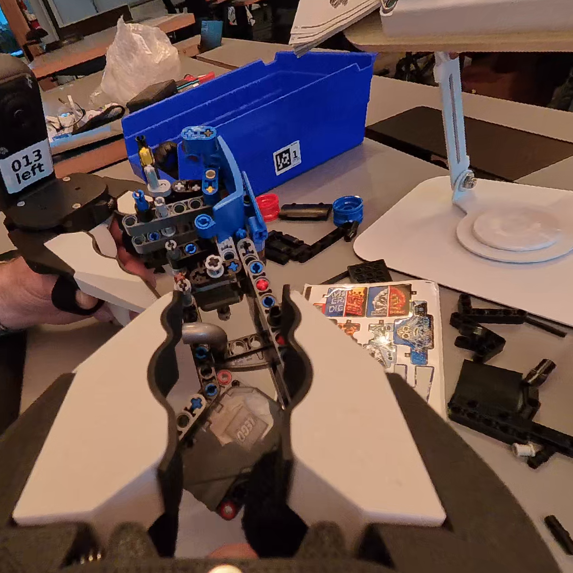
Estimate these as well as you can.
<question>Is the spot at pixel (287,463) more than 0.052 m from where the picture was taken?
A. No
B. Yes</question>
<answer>B.</answer>
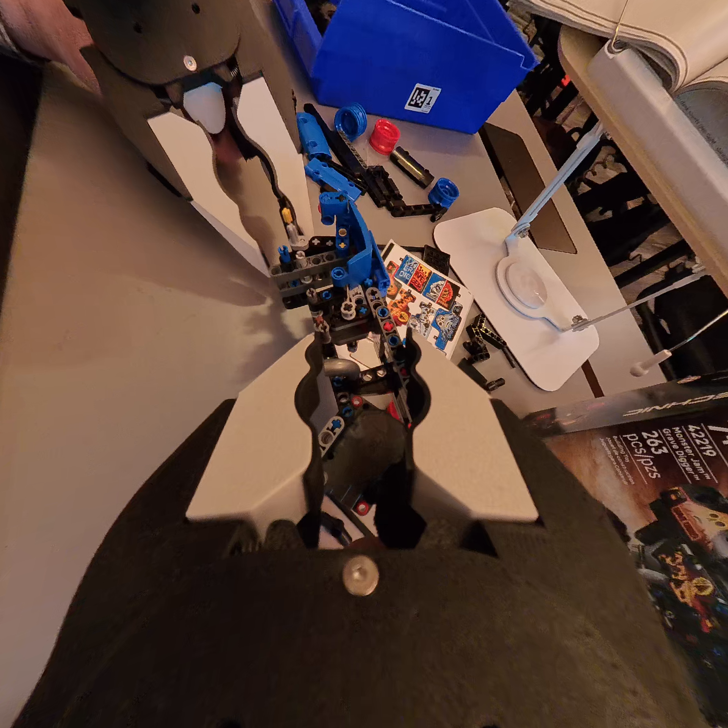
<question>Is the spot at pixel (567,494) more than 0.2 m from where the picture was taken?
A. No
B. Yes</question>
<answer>A.</answer>
